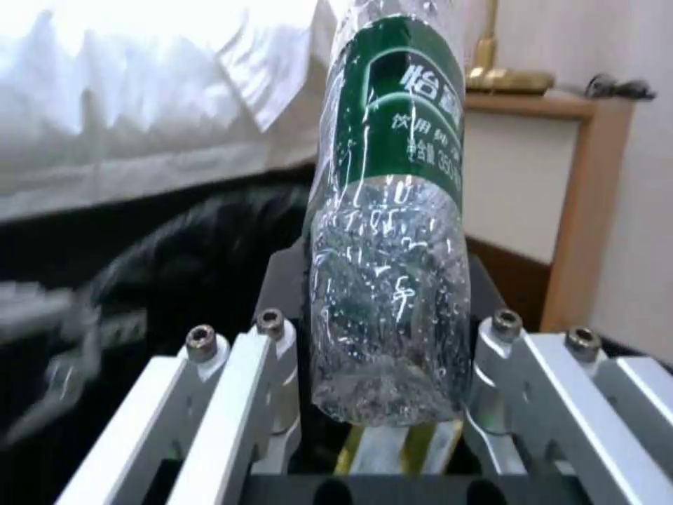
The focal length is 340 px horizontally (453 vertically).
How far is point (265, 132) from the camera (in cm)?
52.5
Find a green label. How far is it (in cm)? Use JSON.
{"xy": [403, 92], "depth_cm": 10.8}
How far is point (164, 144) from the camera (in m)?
0.46
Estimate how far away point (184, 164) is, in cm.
48.8
